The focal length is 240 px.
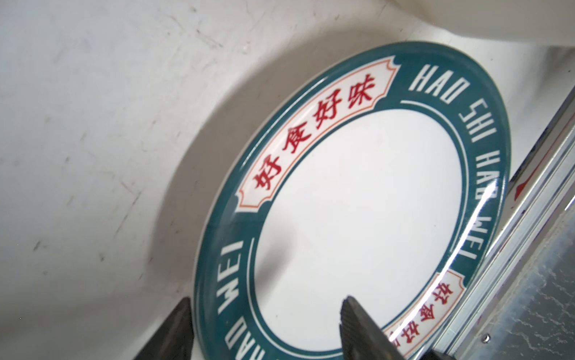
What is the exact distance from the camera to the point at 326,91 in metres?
0.08

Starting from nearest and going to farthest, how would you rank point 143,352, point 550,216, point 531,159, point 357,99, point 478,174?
1. point 143,352
2. point 357,99
3. point 478,174
4. point 531,159
5. point 550,216

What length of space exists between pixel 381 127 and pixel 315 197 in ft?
0.13

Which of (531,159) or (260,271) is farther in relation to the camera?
(531,159)

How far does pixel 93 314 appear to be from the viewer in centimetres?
8.8

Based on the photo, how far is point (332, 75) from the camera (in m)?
0.08

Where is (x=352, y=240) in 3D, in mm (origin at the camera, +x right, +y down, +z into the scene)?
(32, 28, 126)

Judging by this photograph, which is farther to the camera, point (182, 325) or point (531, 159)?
point (531, 159)

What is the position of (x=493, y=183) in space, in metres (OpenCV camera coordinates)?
(0.119, 0.002, 0.153)

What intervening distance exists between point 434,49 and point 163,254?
0.13 meters

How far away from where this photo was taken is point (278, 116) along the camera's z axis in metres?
0.07

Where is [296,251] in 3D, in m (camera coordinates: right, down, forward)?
(0.003, 0.029, 0.112)

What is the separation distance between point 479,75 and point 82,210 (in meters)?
0.16

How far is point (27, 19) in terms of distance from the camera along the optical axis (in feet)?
0.17

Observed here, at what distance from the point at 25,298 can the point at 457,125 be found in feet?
0.62

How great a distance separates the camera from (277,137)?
7.8cm

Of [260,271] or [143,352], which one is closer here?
[143,352]

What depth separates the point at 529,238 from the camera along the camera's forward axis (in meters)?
0.24

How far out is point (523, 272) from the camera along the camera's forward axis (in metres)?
0.25

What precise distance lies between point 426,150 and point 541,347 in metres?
0.40

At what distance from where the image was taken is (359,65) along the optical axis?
81 millimetres

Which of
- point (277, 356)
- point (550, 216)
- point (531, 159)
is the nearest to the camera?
point (277, 356)

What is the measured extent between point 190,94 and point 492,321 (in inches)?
12.67
